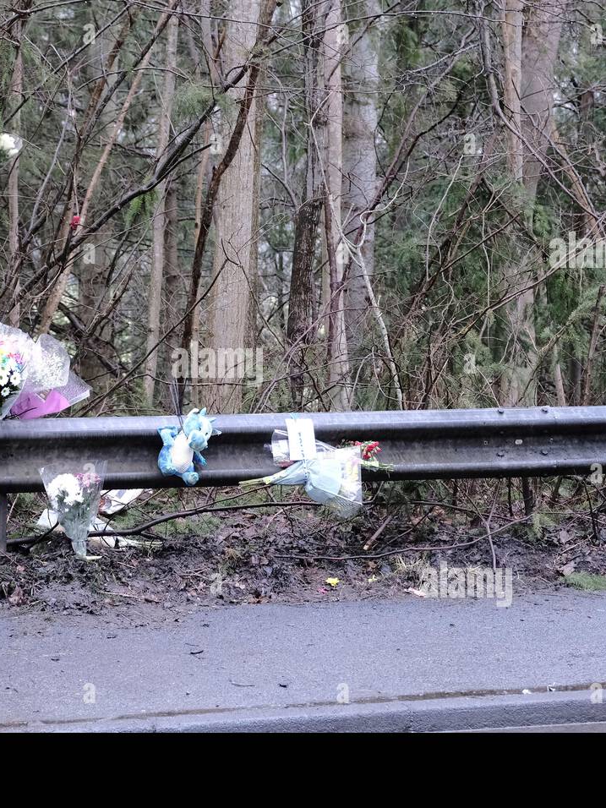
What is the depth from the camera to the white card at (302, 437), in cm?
611.7
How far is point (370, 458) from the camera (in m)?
6.211
